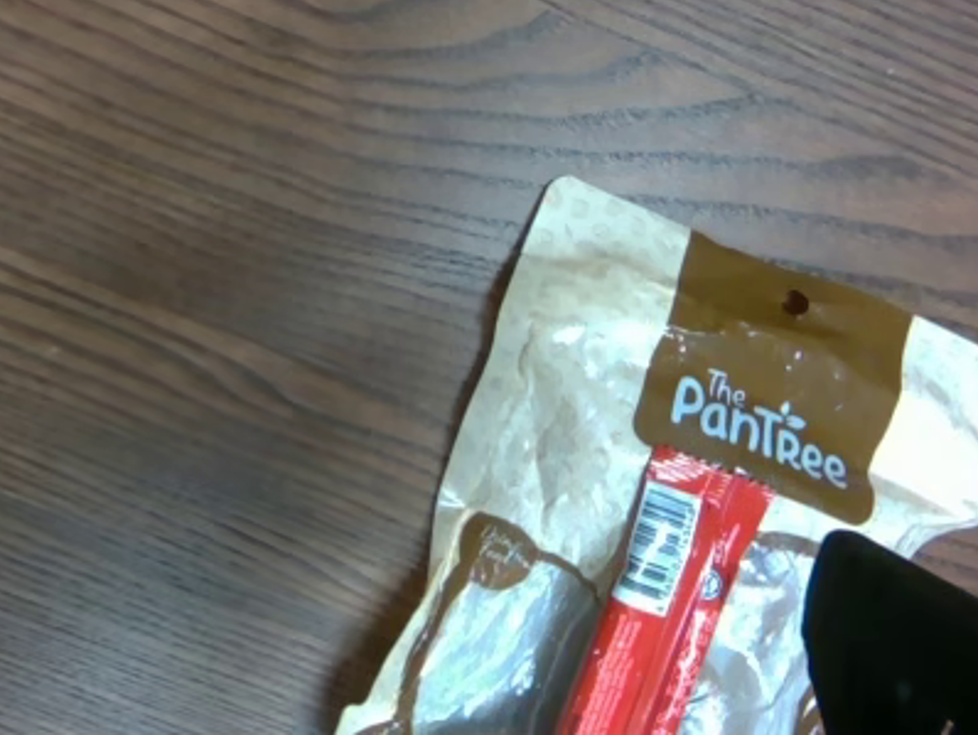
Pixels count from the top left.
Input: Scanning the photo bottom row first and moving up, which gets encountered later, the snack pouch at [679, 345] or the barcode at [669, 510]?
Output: the snack pouch
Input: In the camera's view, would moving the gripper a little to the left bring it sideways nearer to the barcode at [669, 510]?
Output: no
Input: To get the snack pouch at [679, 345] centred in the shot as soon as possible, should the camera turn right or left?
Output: right
